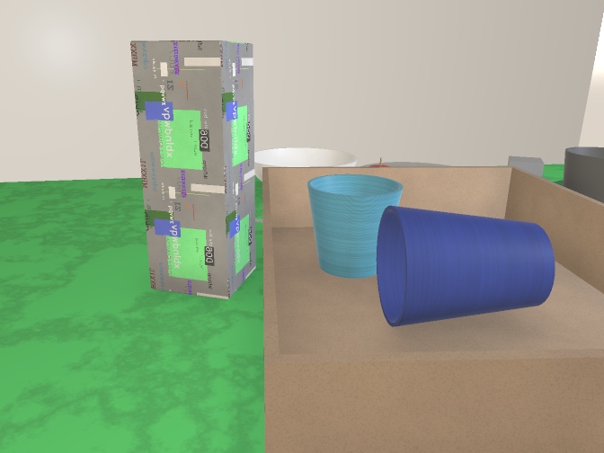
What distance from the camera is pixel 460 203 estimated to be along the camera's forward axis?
61.0cm

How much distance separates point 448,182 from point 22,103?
2374mm

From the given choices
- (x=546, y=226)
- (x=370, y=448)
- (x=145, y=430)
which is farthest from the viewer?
(x=546, y=226)

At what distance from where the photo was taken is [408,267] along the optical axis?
333 millimetres

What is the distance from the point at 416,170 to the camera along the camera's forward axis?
59.3 centimetres

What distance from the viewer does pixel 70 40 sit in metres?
2.391

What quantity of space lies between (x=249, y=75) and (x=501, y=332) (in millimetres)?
285

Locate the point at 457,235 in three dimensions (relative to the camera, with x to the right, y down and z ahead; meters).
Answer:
(0.107, 0.006, 0.348)

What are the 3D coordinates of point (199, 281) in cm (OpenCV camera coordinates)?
(-8.8, 4.7, 42.5)

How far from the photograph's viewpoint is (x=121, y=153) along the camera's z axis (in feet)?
8.743

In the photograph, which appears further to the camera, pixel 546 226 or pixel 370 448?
pixel 546 226

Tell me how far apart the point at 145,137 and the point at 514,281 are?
295 millimetres

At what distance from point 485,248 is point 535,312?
102 millimetres

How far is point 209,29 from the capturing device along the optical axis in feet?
8.989

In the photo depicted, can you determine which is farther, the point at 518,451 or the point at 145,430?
the point at 145,430

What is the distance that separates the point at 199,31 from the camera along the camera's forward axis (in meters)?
2.711

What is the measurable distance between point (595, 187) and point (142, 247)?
46.2 centimetres

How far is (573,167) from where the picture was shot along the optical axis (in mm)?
510

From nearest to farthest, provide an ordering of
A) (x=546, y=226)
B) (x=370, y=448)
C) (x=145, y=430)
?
1. (x=370, y=448)
2. (x=145, y=430)
3. (x=546, y=226)

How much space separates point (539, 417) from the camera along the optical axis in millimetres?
224

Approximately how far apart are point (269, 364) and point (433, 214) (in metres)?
0.201

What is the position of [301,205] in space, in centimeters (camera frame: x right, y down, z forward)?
(-0.1, -2.5, 59.5)
